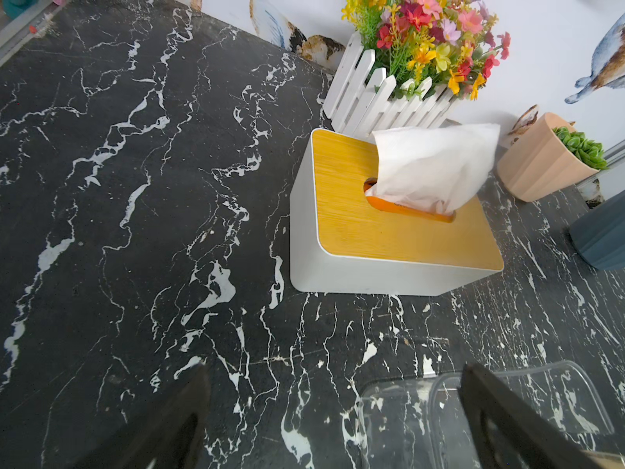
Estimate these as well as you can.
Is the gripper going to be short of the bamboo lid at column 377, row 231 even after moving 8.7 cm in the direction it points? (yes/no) Yes
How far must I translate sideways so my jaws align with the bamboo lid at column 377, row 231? About 0.033 m to the right.
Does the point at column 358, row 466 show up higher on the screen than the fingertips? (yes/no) No.
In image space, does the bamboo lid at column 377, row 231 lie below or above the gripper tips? In the photo, the bamboo lid at column 377, row 231 is above the gripper tips.
